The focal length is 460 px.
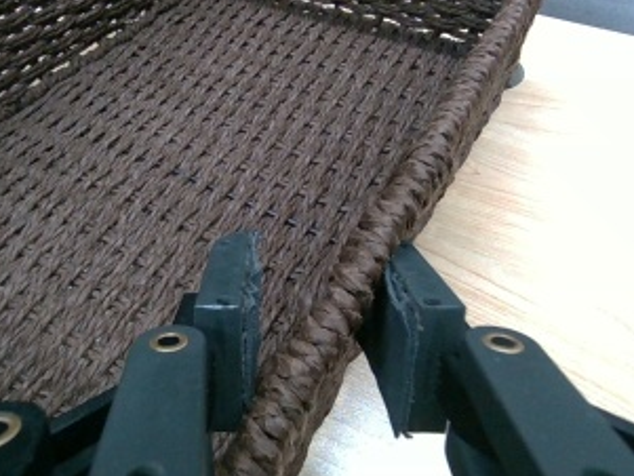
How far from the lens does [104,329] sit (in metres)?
0.173

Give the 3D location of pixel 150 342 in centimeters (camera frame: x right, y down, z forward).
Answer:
(-2.5, 1.5, 6.6)

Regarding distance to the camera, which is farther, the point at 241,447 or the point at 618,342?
the point at 618,342

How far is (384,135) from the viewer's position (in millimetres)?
241

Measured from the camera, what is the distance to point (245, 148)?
0.236 metres

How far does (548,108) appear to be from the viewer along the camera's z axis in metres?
0.298

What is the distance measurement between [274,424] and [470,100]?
0.097m

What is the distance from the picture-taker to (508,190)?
0.841 feet

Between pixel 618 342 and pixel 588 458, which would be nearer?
pixel 588 458

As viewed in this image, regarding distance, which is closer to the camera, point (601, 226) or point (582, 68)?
point (601, 226)

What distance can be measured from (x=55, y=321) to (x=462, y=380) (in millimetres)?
166

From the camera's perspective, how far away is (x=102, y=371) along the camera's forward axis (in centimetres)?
16.3

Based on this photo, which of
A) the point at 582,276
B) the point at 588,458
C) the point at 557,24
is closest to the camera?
the point at 588,458

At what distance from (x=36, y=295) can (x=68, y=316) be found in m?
0.020

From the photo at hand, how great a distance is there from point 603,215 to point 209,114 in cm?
21.4

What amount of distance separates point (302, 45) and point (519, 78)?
5.67 inches

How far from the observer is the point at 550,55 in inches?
13.00

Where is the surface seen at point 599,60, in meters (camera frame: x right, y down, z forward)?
(0.190, -0.121, 0.330)

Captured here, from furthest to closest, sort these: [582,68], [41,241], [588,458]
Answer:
1. [582,68]
2. [41,241]
3. [588,458]

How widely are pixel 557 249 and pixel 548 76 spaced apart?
14.2 cm

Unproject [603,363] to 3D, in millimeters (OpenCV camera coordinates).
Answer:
(119, 52, 203)

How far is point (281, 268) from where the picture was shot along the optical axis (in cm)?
19.4

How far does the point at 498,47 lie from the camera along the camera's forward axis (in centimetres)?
15.2
